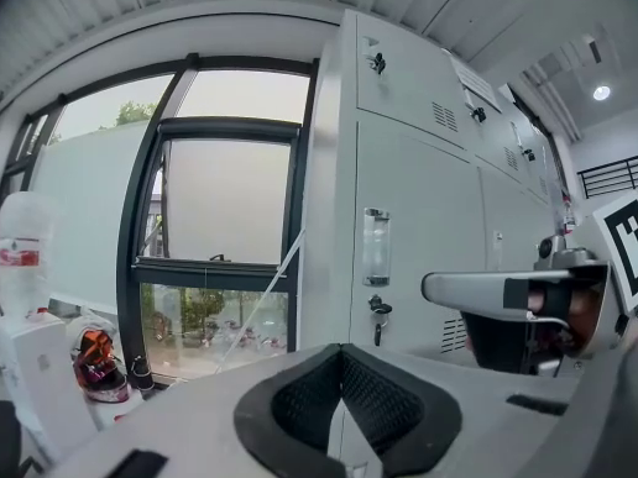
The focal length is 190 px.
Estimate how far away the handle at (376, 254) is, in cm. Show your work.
Actual size ≈ 10.7 cm
Edge pixels: (376, 209), (376, 285)
Apparent size = 285 - 209 = 76 px
Depth = focal length · actual size / apparent size = 190 · 10.7 / 76 = 26.7 cm
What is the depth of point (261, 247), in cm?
101.0
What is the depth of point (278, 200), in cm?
101.1
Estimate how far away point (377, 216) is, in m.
0.26
